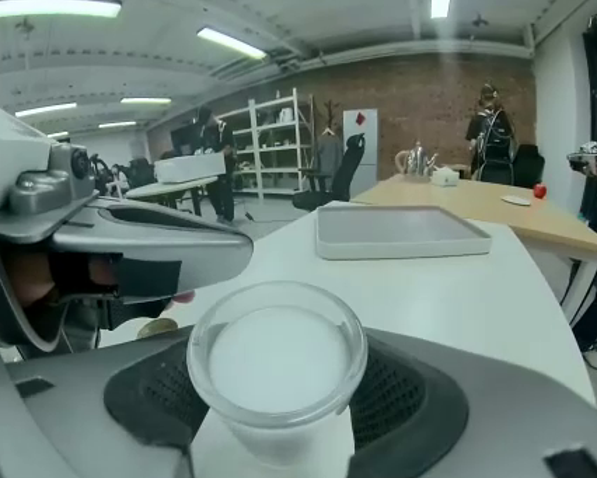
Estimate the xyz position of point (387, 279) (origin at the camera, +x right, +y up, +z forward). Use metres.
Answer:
(0.148, -0.068, 0.340)

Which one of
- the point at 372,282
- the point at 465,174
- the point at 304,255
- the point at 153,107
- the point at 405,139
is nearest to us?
the point at 372,282

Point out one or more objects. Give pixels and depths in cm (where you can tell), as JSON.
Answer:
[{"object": "red brick wall", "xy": [395, 111], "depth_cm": 306.2}, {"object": "light wooden table", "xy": [537, 216]}]

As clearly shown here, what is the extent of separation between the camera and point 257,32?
233.7cm

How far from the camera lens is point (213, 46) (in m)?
2.567

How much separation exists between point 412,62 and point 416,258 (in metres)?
3.952

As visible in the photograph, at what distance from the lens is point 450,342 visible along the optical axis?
0.215m

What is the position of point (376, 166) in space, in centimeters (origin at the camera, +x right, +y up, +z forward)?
(121.2, 111.1, 308.8)

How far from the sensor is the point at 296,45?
2.671m

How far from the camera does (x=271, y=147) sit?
12.605ft

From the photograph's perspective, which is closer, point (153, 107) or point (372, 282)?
point (372, 282)

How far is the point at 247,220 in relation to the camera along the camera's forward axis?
10.041 feet

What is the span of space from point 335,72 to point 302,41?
0.819 m

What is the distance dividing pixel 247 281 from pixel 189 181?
2008 millimetres

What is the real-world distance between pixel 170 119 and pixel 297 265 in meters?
6.501

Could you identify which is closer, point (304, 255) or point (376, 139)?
point (304, 255)

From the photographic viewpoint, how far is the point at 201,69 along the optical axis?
3.213 m

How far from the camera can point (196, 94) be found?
4.577 metres
